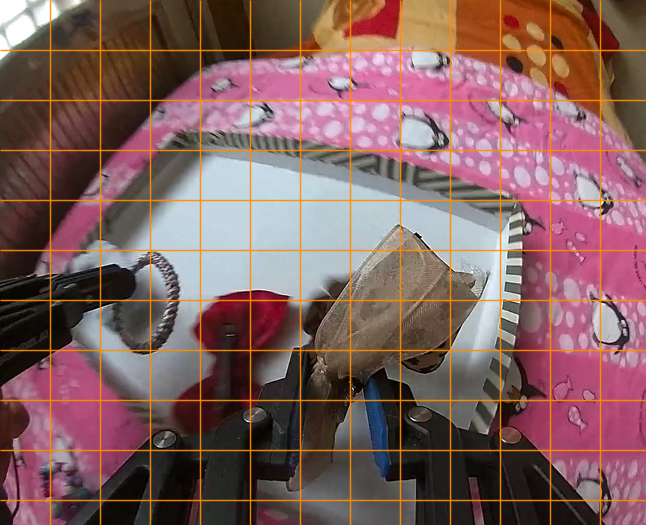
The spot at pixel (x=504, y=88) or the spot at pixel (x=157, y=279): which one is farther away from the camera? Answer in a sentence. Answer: Of the spot at pixel (x=504, y=88) and the spot at pixel (x=157, y=279), the one sitting further away is the spot at pixel (x=504, y=88).
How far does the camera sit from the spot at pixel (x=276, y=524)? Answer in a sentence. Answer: Looking through the camera, the spot at pixel (x=276, y=524) is about 4.6 in away.
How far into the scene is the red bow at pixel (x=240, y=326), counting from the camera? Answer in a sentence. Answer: In this image, the depth of the red bow at pixel (x=240, y=326) is roughly 6.7 in.
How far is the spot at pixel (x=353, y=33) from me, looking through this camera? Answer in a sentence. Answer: The photo places the spot at pixel (x=353, y=33) at a depth of 13.8 in.
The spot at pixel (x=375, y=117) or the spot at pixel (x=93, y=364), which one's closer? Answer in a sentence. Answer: When the spot at pixel (x=93, y=364) and the spot at pixel (x=375, y=117) are compared by distance to the camera, the closer is the spot at pixel (x=93, y=364).
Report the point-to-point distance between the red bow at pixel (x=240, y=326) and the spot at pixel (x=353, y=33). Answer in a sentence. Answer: The vector from the red bow at pixel (x=240, y=326) to the spot at pixel (x=353, y=33) has a length of 17.1 in.
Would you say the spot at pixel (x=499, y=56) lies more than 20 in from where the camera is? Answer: no
